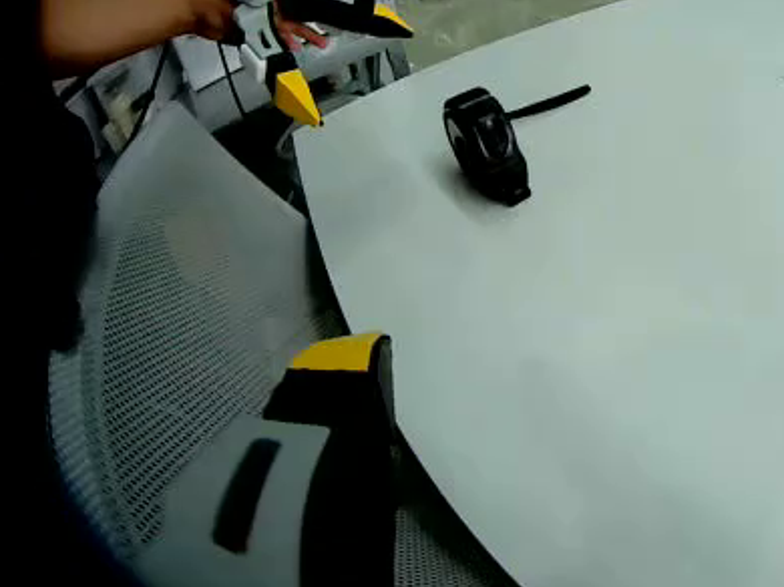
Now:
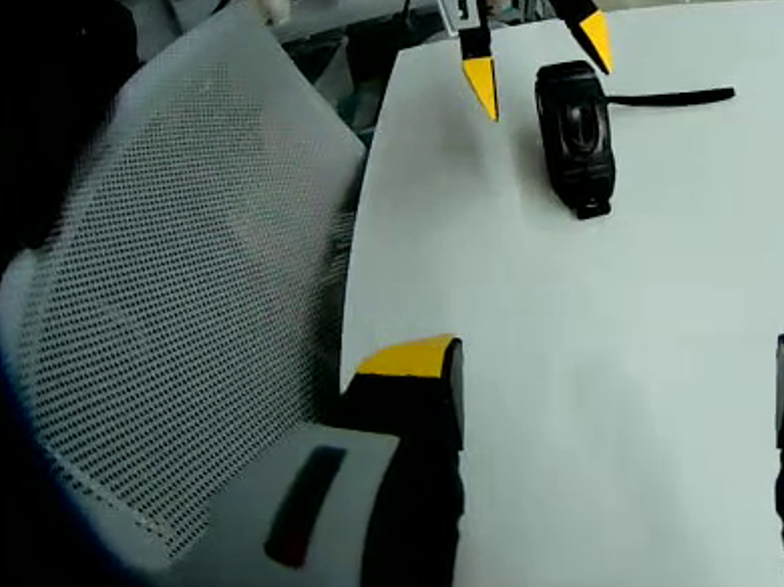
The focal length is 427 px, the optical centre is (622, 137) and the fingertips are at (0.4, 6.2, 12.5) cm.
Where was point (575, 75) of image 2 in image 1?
[476, 98]
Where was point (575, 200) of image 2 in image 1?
[500, 191]
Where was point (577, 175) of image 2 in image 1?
[499, 172]
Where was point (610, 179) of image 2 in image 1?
[523, 171]
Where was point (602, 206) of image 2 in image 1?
[525, 191]
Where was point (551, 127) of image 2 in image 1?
[468, 139]
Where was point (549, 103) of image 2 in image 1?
[462, 122]
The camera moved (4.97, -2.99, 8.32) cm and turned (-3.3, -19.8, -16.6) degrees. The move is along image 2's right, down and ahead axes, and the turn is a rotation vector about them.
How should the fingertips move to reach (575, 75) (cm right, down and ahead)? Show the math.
Same point in image 1: (476, 98)
Lens distortion: too large to triangulate
Depth ≈ 29.1 cm
Right of the camera = (x - centre x) * depth / focal length = (575 - 622) * 29.1 / 427 = -3.2 cm
Down from the camera = (y - centre y) * depth / focal length = (75 - 137) * 29.1 / 427 = -4.2 cm
From the fingertips = (right, down, depth) - fingertips = (-3.2, -4.2, 29.1) - (0.4, 6.2, 12.5) = (-3.6, -10.4, 16.6) cm
Would the fingertips close on that exact spot? no
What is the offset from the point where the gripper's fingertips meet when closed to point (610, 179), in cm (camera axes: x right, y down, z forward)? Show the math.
Same point in image 1: (523, 171)
Lens distortion: small
Corrected for the turn = (523, 171) rotated by (3.3, 19.8, 16.6) degrees = (669, 138)
Disparity in x = 669 - 610 = 59 px
Pixels from centre = 669 - 622 = 47 px
Depth = (focal length * move right - pixels from centre * move ahead) / disparity = (427 * 4.97 - 47 * 8.32) / 59 = (2122.19 - 391.04) / 59 = 1731.15 / 59 = 29.3 cm
Right of the camera = (x - centre x) * depth / focal length = (610 - 622) * 29.3 / 427 = -0.8 cm
Down from the camera = (y - centre y) * depth / focal length = (179 - 137) * 29.3 / 427 = 2.9 cm
From the fingertips = (right, down, depth) - fingertips = (-0.8, 2.9, 29.3) - (0.4, 6.2, 12.5) = (-1.2, -3.3, 16.8) cm
Would the fingertips close on that exact spot? no
